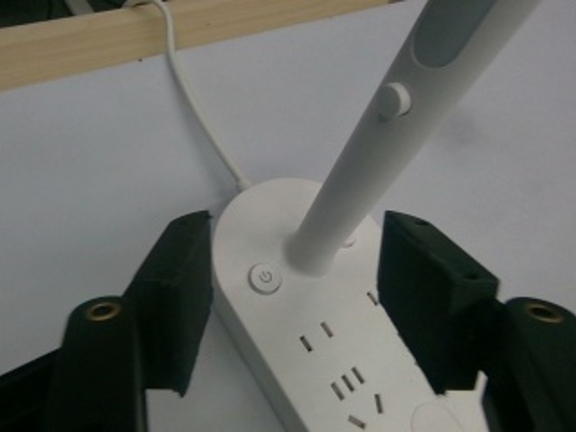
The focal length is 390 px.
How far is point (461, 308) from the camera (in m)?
0.07
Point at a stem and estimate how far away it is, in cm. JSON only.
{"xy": [384, 135], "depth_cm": 12.0}
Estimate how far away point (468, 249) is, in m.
0.27
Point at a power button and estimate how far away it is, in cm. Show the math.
Pixel: (265, 276)
Edges: (249, 279), (281, 279)
Size in pixels = 281 - 249 = 32 px
Actual size ≈ 1.6 cm
Distance = focal length * actual size / size in pixels = 390 * 1.6 / 32 = 19.5 cm
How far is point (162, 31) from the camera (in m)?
0.34
